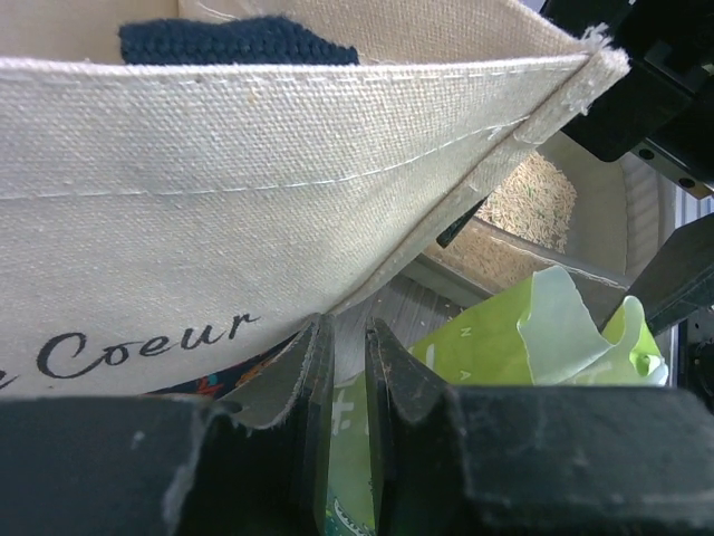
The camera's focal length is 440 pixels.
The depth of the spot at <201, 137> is 7.1 cm.
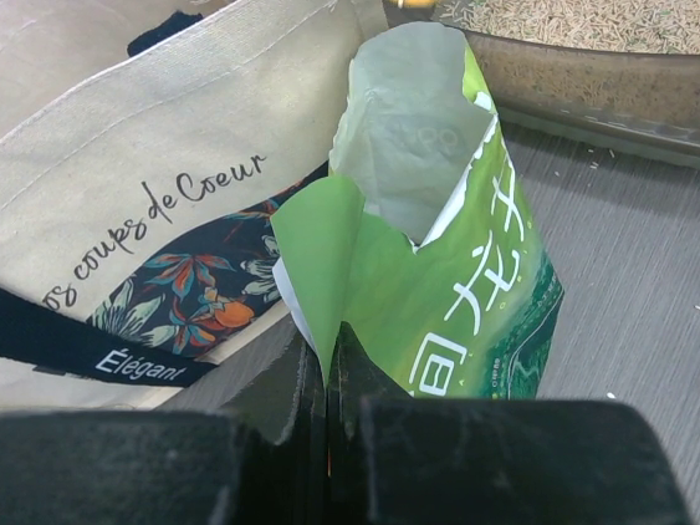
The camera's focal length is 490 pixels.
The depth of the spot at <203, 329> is 35.9 cm.
